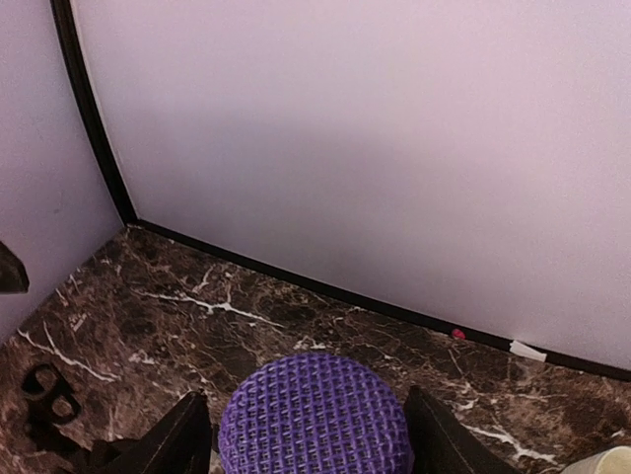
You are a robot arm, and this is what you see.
[request] What is the distance between the camera and the spot at (185,152)? Measure in m. Just the number.
[reply] 0.524
[request] What is the distance between the camera and the spot at (517,163)? Measure in m. Just the number.
[reply] 0.301
[request] What is the distance between the camera and the spot at (212,216)? Measure in m. Just the number.
[reply] 0.595
[request] What is the distance between the camera and the spot at (85,263)? Measure in m. Just the number.
[reply] 0.606
[request] What is the distance between the camera and the spot at (583,105)? Measure in m. Just the number.
[reply] 0.229
[request] What is the distance between the camera and the spot at (492,179)? Measure in m. Just the number.
[reply] 0.326
[request] Compute the depth of the spot at (336,296) in camera coordinates. Measure in m. Just the number.
[reply] 0.539
